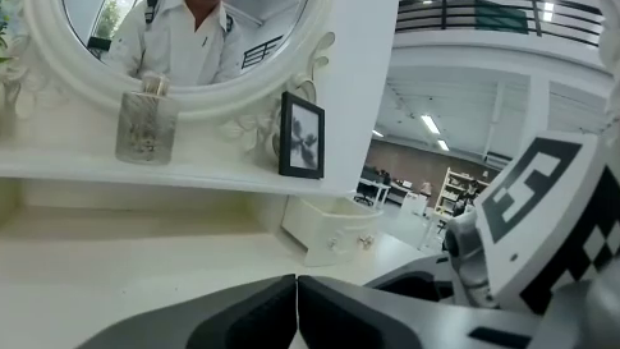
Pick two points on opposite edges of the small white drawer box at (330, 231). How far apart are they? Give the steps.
True span ≈ 14.2 cm
Endpoints: (286, 231), (376, 231)
Span in the image = 376 - 286 = 90 px
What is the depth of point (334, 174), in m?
0.59
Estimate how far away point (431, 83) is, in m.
2.48
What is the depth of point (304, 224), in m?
0.27
